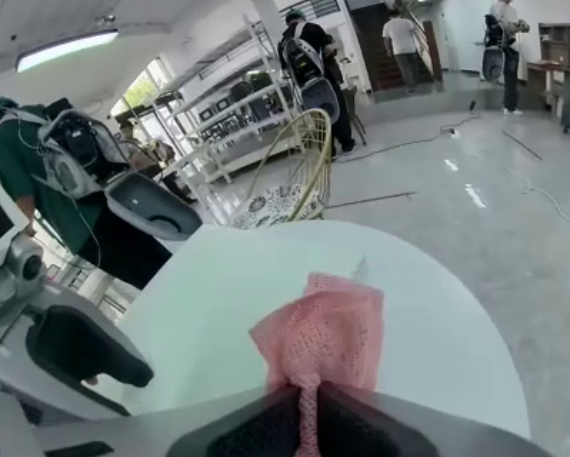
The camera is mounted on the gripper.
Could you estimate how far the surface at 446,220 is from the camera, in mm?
Approx. 1030 millimeters
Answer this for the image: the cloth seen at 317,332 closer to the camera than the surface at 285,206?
Yes
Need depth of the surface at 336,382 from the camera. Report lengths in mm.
Approx. 88 millimeters
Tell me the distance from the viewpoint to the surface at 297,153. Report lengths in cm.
Approx. 319.9 centimeters
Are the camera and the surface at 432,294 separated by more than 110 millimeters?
Yes
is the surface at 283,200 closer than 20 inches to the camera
No
